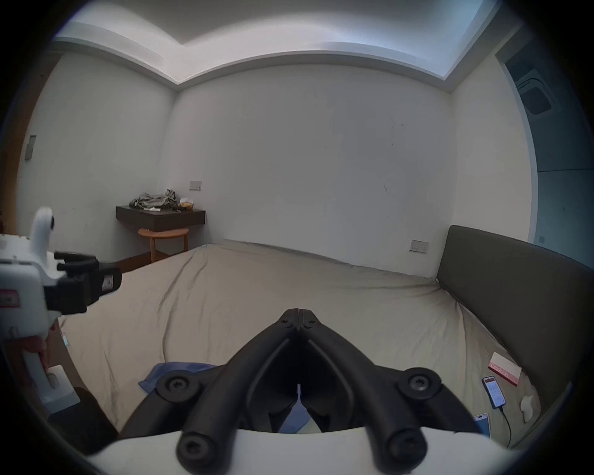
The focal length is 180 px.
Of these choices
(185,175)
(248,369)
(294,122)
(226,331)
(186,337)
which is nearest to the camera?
(248,369)

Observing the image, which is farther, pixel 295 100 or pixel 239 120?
pixel 239 120

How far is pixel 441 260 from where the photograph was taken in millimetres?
1178

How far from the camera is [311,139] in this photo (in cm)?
131.5

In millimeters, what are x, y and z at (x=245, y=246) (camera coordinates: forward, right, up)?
(1497, -449, -69)

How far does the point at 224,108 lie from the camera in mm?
1423

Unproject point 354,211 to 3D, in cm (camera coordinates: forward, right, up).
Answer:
(134.1, 46.2, 21.3)

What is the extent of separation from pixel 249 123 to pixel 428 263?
2.07 meters

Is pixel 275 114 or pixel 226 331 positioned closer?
pixel 226 331

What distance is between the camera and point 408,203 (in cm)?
122.5

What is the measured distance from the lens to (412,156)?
1146 mm

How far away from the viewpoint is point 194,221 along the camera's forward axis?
151.1 centimetres

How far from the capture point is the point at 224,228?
162.9 cm

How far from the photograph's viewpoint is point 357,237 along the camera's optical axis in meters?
1.37

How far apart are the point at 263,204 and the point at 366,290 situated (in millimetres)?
1065

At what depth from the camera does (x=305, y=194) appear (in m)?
1.41

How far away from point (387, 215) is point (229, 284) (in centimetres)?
123.3

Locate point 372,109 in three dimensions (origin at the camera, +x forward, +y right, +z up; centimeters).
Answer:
(114.6, 64.7, 109.7)

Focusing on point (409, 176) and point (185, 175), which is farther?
point (185, 175)

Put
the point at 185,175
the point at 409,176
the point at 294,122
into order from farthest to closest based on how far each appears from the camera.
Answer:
the point at 185,175
the point at 294,122
the point at 409,176

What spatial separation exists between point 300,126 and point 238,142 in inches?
23.90

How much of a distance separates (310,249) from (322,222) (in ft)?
0.81

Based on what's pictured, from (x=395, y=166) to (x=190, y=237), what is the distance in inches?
84.21
